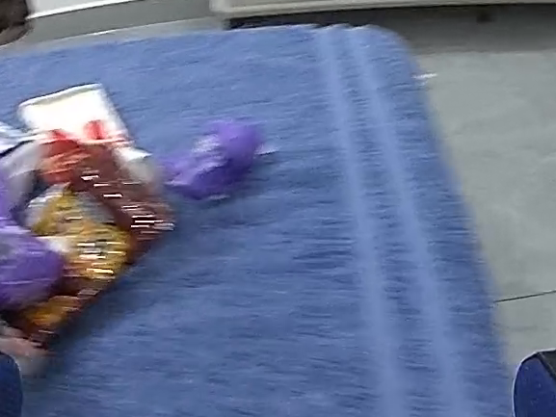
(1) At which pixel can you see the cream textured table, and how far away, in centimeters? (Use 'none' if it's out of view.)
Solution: none
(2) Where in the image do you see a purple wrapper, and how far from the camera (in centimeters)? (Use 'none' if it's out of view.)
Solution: (220, 156), 33.9 cm
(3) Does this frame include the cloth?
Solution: yep
